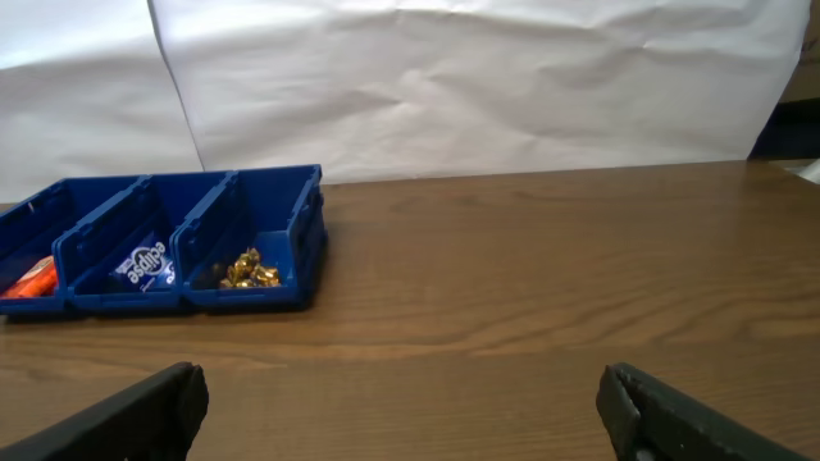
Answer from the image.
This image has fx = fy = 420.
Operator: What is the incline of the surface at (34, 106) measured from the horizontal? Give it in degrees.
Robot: approximately 89°
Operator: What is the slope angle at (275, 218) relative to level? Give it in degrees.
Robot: approximately 86°
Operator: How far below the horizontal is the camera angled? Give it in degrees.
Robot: approximately 30°
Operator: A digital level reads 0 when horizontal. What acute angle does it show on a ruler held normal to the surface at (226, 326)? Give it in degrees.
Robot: approximately 90°
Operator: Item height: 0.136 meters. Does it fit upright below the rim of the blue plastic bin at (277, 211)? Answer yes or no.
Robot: no
